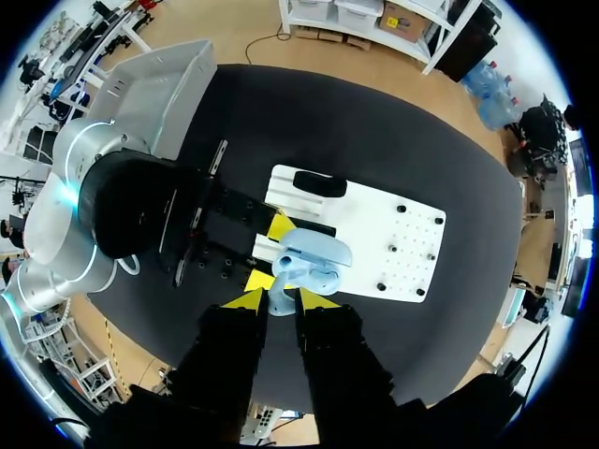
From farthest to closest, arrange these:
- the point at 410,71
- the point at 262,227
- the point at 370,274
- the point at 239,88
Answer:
the point at 410,71
the point at 239,88
the point at 370,274
the point at 262,227

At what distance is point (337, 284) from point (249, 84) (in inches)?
13.60

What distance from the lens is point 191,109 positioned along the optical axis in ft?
0.93

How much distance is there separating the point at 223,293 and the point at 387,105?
42.4 centimetres

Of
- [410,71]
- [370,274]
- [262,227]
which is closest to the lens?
[262,227]

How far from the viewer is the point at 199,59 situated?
0.22 metres

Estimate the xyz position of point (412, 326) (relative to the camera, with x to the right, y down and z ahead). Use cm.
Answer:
(22.4, 19.6, 26.4)

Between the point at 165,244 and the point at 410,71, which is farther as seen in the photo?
the point at 410,71

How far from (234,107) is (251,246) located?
23.6 centimetres

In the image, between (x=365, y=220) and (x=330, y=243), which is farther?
(x=365, y=220)

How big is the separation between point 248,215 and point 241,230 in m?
0.16

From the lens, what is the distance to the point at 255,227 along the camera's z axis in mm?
138

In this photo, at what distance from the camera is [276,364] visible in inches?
11.18

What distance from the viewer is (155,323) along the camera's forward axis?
0.998ft

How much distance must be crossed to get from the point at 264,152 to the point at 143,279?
1.095 feet

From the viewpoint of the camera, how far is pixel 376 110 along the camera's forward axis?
275mm

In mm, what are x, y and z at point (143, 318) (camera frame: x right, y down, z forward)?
(-316, 221, 307)

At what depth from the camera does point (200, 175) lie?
0.13 metres

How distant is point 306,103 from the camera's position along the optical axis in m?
0.28

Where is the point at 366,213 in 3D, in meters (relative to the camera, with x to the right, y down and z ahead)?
(0.112, -0.006, 0.268)

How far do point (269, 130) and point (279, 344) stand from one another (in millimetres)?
351

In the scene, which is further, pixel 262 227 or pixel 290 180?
pixel 290 180

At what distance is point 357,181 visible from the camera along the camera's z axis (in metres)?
0.28
